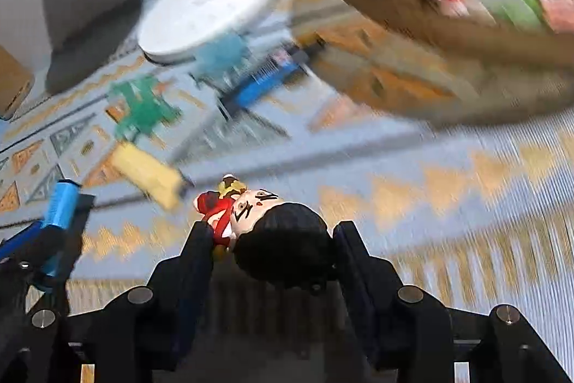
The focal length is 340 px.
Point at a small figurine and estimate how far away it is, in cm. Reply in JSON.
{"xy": [280, 241], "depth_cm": 11.1}
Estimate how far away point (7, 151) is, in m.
0.37
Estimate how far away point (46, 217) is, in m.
0.19
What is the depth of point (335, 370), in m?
0.12
